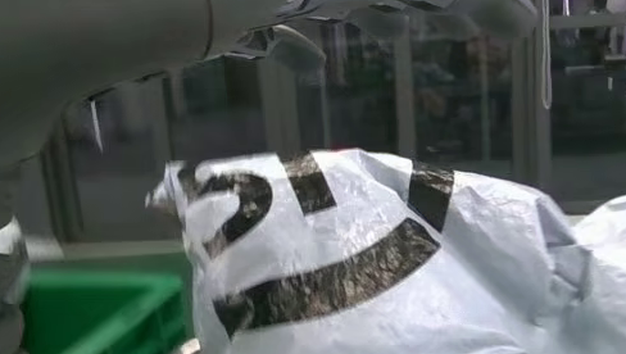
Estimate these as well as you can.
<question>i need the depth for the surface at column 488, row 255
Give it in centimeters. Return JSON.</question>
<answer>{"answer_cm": 27.1}</answer>
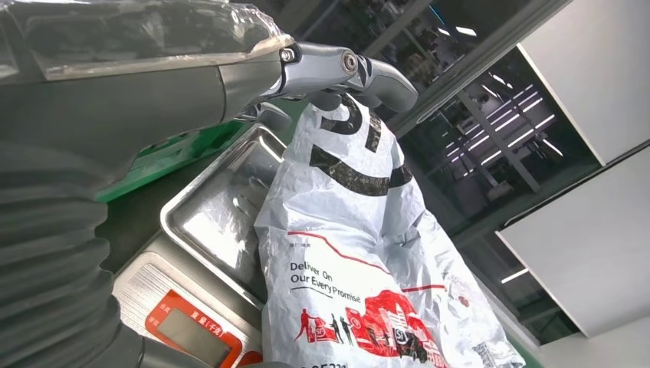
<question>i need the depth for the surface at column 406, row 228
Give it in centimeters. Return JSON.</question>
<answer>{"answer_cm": 41.4}</answer>
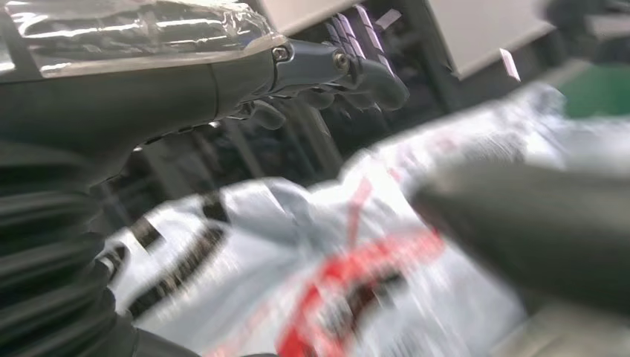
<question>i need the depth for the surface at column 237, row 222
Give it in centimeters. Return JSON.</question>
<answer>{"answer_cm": 29.9}</answer>
